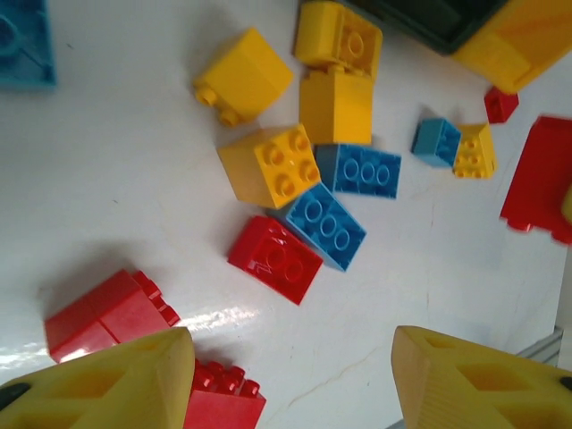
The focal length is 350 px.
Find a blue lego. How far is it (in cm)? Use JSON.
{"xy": [438, 138], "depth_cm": 27.5}
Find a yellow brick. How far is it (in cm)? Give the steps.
Location: (247, 76)
Opposite edges: (211, 106), (273, 52)
Size in pixels = √((273 - 211)² + (106 - 52)²) = 82 px
Real size ≈ 4.2 cm
Distance from the camera = focal length · real size / size in pixels = 350 · 4.2 / 82 = 17.9 cm
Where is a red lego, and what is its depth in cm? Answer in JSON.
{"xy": [266, 250], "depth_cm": 19.0}
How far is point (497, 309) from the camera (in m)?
0.45
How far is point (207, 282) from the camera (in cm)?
19.5
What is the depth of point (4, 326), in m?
0.14
